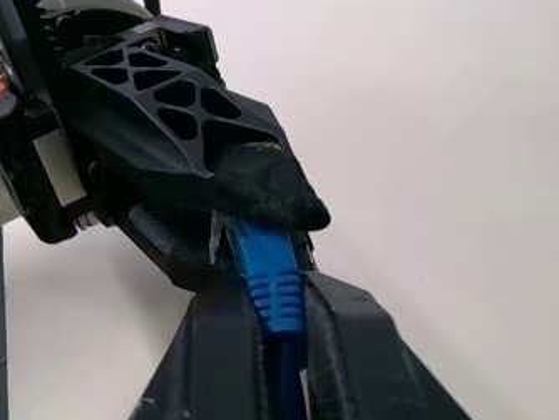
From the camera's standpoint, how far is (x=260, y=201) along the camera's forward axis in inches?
4.15

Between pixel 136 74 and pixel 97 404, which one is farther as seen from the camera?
pixel 97 404

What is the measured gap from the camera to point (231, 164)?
0.114 meters

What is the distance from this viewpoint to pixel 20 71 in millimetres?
149

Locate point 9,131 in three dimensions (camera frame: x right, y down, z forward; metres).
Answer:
(-0.064, -0.019, 0.153)

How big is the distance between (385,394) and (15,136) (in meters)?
0.120

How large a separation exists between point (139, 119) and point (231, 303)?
60 mm

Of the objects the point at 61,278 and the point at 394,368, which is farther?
the point at 61,278

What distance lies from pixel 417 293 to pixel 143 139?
0.536 feet

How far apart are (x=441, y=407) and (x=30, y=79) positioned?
0.121 metres

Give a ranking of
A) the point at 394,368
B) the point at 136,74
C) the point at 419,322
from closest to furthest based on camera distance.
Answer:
the point at 394,368, the point at 136,74, the point at 419,322

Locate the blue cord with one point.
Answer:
[266, 278]

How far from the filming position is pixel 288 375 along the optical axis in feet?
0.278

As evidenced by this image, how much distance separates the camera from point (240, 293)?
8.2 cm

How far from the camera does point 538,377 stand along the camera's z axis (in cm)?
22.6

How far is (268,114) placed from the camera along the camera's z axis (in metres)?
0.126

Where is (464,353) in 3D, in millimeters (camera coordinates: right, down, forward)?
(64, 51, 238)

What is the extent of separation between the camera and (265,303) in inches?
3.53
